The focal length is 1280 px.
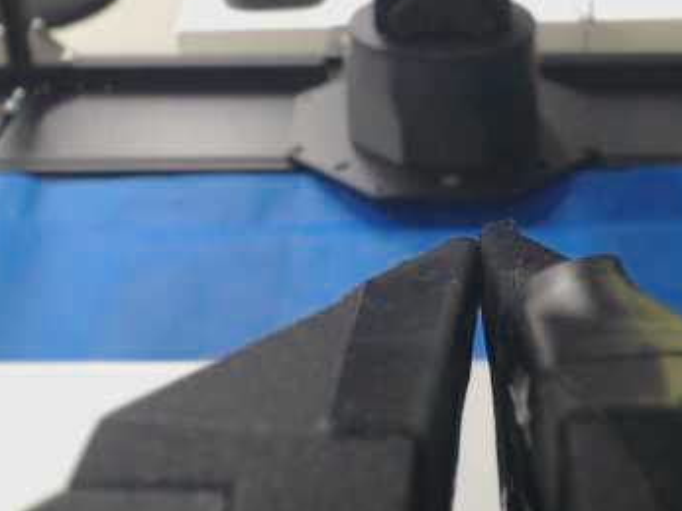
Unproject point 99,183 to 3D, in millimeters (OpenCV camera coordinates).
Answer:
(-151, -45, 818)

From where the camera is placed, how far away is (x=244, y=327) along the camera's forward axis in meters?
0.670

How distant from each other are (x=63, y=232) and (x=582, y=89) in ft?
1.268

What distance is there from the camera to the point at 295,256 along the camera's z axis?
73.1 centimetres

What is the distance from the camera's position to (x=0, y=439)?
19.11 inches

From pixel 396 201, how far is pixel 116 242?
165 mm

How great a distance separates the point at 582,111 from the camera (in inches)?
33.92

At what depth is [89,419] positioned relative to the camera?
0.492 metres

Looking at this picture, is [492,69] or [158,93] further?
[158,93]

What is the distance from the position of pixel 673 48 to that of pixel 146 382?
78.6 cm

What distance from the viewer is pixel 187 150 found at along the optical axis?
859 millimetres

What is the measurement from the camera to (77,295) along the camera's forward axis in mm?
705

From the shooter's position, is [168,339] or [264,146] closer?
[168,339]

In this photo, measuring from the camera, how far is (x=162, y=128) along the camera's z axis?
0.890 meters

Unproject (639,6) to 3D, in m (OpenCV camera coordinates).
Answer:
(0.275, -0.230, 1.161)

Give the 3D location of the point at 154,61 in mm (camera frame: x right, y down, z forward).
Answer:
(-139, -145, 967)

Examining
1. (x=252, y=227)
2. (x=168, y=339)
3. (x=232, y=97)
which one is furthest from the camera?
(x=232, y=97)

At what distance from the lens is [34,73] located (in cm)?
97.1

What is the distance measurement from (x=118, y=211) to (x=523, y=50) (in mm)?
267

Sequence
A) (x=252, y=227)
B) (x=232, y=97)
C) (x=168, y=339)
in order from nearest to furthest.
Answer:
1. (x=168, y=339)
2. (x=252, y=227)
3. (x=232, y=97)

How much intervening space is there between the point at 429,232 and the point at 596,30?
18.71 inches

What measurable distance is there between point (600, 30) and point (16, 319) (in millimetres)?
653
